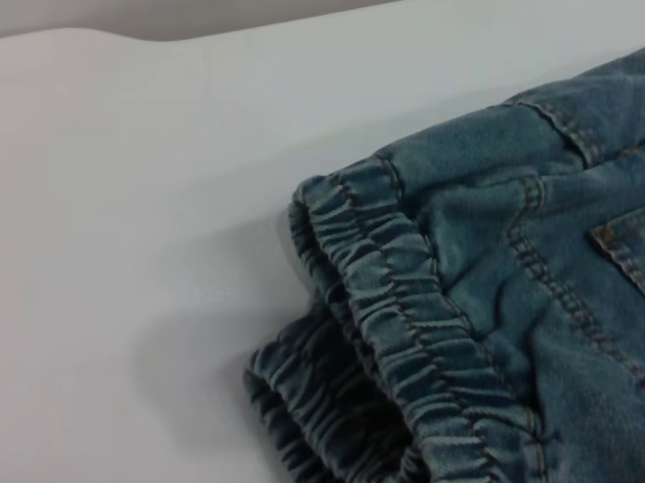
Estimate the real-world distance between the spot at pixel (490, 363) and the spot at pixel (112, 74).
22.3cm

Okay, how far behind the spot at pixel (375, 237) does the spot at pixel (595, 134) sit?
5.2cm

Tell me the distance between the camera and the spot at pixel (490, 363).
20.5cm

How far apart are the spot at pixel (375, 237) and the spot at pixel (595, 134) in real space, point to point?
11.7cm

In terms of depth, which comes first from the camera: the spot at pixel (620, 245) or the spot at pixel (112, 74)?
the spot at pixel (620, 245)

Distance of the spot at pixel (411, 139) from the lens?
24.5cm

Depth estimate for the spot at pixel (585, 324), please.
23.7cm

